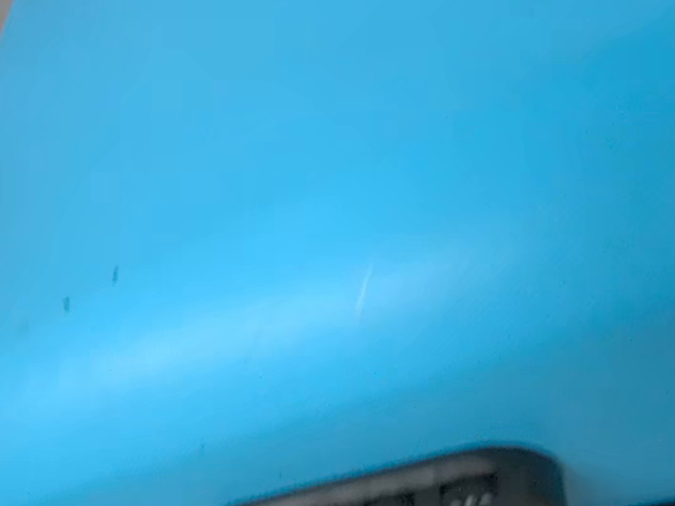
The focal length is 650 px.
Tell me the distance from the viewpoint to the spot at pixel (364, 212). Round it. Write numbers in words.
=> five inches
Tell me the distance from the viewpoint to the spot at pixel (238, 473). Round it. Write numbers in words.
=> five inches
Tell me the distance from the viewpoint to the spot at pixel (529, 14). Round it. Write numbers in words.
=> five inches
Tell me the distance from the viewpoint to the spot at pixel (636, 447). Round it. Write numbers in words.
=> five inches
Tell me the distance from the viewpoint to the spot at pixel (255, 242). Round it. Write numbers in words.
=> five inches
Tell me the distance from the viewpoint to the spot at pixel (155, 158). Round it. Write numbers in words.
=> six inches
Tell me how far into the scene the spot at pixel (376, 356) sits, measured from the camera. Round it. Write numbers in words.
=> five inches
